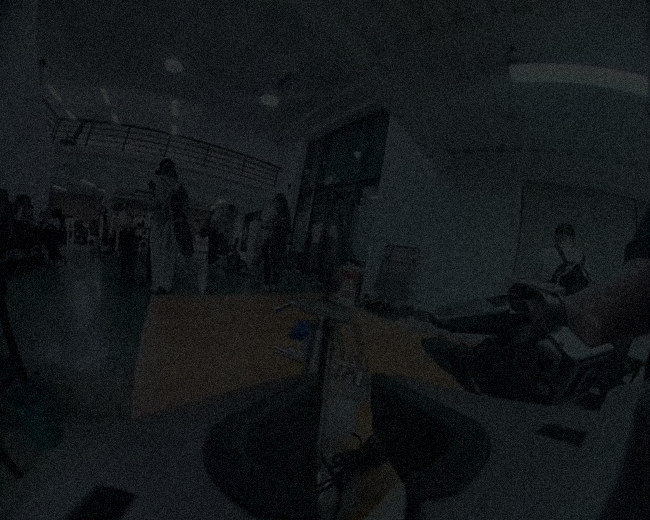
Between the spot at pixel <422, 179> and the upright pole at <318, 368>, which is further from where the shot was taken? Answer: the spot at pixel <422, 179>
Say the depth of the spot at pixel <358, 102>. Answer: 3.81 m
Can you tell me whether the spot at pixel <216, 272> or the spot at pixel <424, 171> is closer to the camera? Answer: the spot at pixel <424, 171>
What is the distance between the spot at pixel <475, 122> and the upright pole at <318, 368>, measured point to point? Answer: 2.88 m
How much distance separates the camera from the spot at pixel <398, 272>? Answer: 2.99 m
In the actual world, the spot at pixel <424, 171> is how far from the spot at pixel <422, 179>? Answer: 0.14 m
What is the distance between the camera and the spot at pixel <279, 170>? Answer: 5.87 m
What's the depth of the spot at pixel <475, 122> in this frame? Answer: 1.66 m
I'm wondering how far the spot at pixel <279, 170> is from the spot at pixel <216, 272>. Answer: 3.85 m
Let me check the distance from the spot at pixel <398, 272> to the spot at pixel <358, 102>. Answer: 3.93 m
